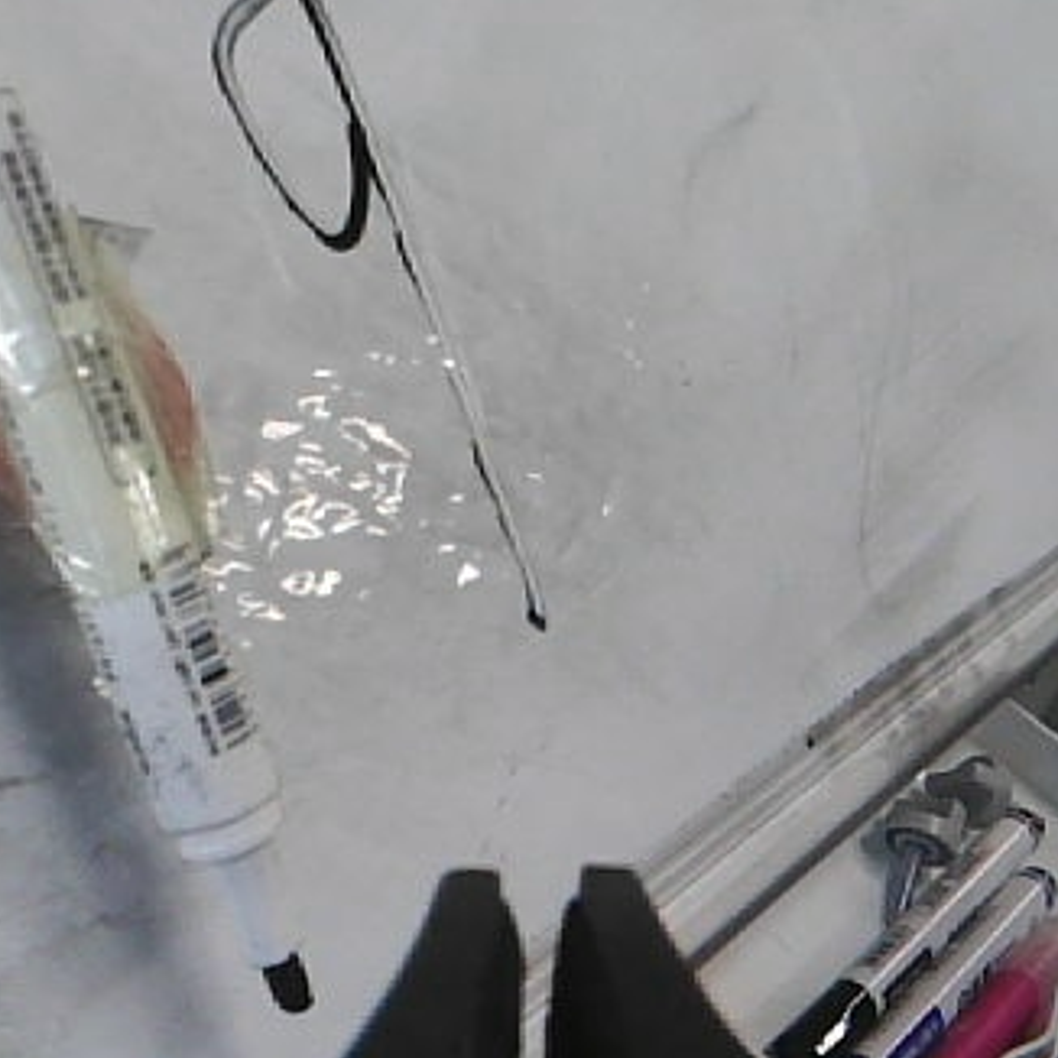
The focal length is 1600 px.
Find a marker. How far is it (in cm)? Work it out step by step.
Location: (30, 303)
Edges: (9, 449), (145, 394)
Apparent size = √((145 − 9)² + (449 − 394)²) = 147 px
Real size ≈ 1.6 cm
Distance from the camera = focal length × real size / apparent size = 1600 × 1.6 / 147 = 17.4 cm
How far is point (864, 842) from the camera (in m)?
0.533
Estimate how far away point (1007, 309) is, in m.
0.375
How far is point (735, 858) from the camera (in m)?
0.275
